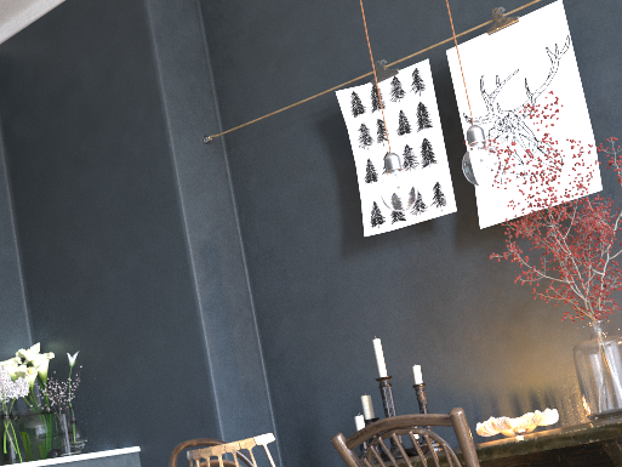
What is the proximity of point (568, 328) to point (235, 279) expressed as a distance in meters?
1.47

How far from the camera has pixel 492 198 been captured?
3.59m

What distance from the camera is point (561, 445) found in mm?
2139

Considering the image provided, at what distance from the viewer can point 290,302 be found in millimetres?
4306

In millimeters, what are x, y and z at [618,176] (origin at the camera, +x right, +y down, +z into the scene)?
(896, -166, 3105)

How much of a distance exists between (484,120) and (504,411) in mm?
997

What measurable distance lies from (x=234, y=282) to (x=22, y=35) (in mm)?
1620

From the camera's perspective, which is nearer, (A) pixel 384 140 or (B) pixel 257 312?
(A) pixel 384 140

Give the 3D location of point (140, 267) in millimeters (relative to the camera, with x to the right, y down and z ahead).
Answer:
(-701, 141, 4451)

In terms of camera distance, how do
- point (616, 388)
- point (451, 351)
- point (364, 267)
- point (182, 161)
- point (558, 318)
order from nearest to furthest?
point (616, 388) < point (558, 318) < point (451, 351) < point (364, 267) < point (182, 161)

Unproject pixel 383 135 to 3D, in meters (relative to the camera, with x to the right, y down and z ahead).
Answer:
(0.26, -0.35, 3.92)

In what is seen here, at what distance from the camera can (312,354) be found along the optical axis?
4223mm

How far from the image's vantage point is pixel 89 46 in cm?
472

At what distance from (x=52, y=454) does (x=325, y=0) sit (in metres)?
2.14

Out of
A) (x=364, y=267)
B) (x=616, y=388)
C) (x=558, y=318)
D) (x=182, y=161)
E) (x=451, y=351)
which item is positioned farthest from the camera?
(x=182, y=161)

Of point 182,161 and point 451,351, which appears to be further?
point 182,161

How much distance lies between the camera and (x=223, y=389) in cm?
418

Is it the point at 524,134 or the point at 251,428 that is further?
the point at 251,428

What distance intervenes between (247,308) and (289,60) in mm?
1018

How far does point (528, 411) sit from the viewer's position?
11.8ft

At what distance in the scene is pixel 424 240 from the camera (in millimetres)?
3896

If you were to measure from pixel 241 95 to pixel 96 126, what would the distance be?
0.65m

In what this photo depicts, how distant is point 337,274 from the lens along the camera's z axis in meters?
4.16
